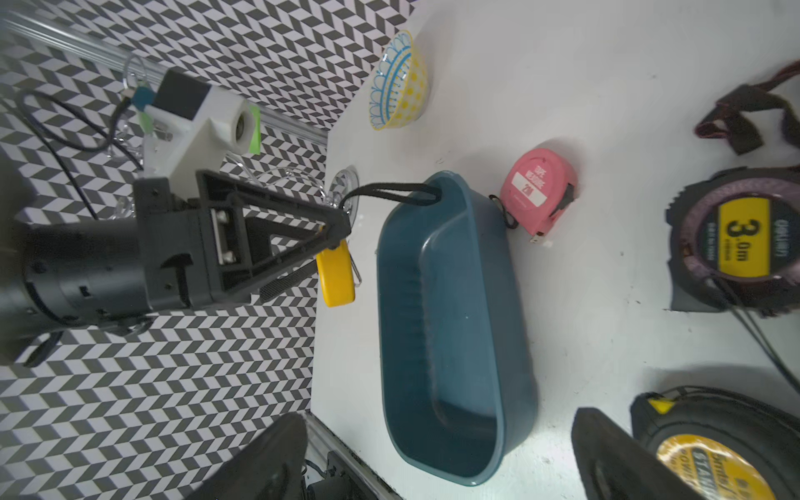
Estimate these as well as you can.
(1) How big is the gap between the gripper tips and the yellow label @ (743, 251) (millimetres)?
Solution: 153 mm
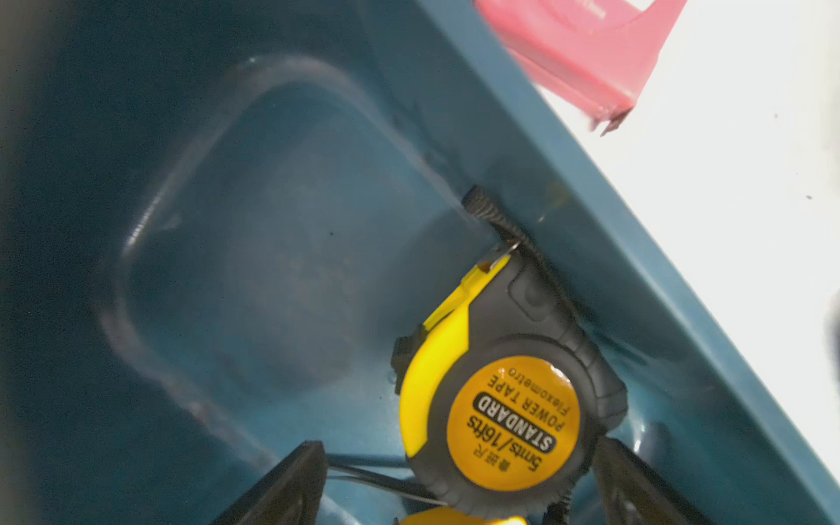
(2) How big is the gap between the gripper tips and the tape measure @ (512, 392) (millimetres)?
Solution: 31 mm
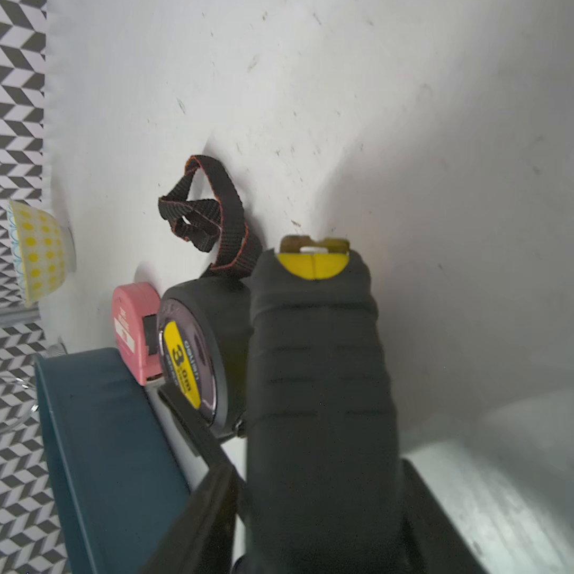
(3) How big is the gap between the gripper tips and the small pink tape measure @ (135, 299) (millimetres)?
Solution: 170 mm
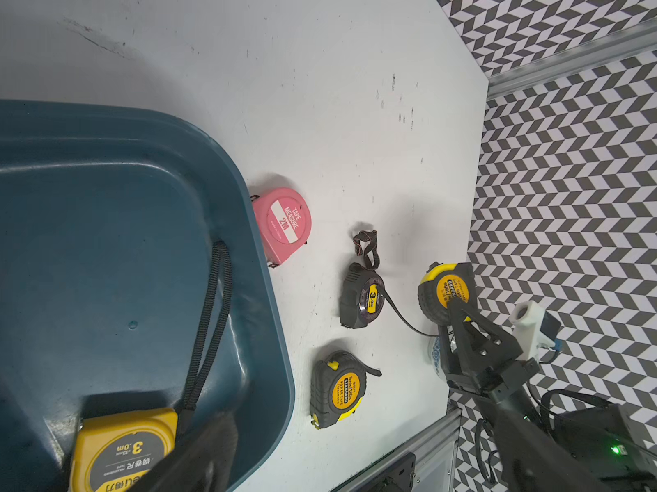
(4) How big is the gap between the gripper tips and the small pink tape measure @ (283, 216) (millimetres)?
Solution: 216 mm
